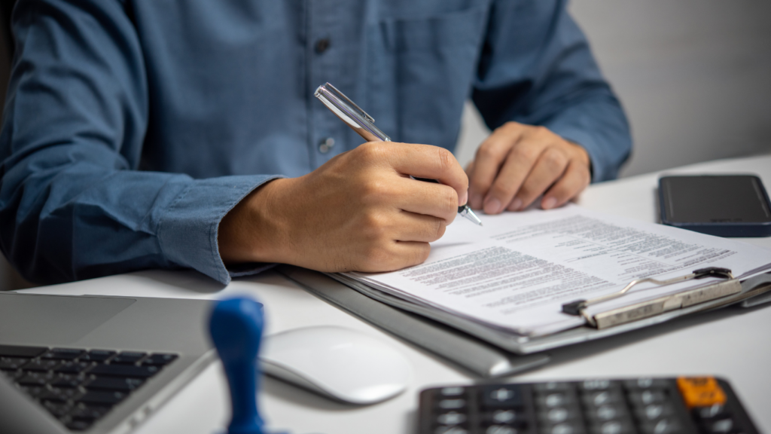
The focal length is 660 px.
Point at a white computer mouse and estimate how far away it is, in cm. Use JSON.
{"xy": [337, 363], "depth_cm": 32.5}
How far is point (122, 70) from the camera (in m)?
0.629
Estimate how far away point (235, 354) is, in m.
0.242
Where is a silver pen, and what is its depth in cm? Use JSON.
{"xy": [367, 127], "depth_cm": 46.8}
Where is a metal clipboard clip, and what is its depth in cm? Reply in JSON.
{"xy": [657, 302], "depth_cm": 35.7}
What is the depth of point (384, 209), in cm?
43.1
